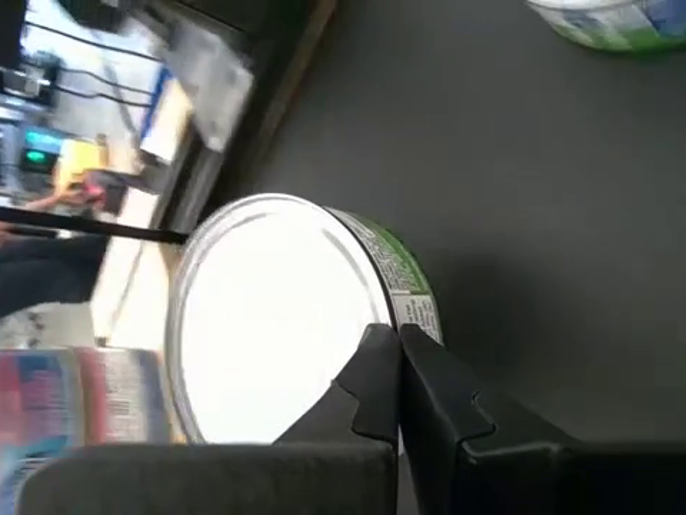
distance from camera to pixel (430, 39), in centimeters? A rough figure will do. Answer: About 18 centimeters from the camera.
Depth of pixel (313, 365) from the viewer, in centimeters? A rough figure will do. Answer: I'd estimate 13 centimeters.
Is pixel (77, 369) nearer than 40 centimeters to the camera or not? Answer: yes
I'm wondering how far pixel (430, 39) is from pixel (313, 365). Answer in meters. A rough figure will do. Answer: My estimate is 0.13 meters.
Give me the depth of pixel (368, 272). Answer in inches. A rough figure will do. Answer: About 4 inches from the camera.
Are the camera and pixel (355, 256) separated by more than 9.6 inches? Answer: no
